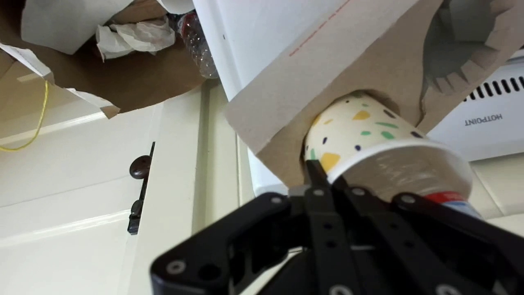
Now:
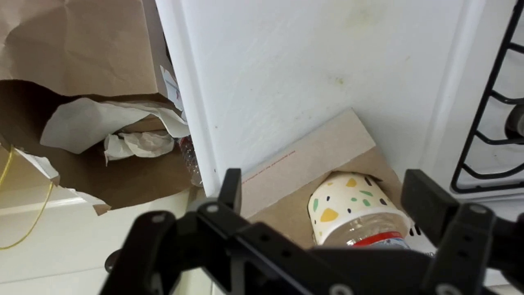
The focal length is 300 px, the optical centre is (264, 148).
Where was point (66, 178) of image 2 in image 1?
[64, 79]
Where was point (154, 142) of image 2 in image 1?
[151, 33]
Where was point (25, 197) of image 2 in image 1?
[38, 119]
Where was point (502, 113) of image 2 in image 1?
out of view
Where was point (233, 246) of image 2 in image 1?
on the gripper
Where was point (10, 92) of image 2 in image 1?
out of view
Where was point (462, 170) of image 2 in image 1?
out of view
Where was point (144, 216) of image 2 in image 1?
on the gripper
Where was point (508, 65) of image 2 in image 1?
out of view
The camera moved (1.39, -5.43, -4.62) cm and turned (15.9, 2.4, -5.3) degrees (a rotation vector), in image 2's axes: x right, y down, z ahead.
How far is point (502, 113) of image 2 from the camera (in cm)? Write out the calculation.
Same point in image 1: out of view, so can't triangulate
Estimated depth ≈ 37.7 cm
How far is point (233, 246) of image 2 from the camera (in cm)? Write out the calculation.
Same point in image 1: it moves with the camera, so can't triangulate
Estimated depth ≈ 9.3 cm
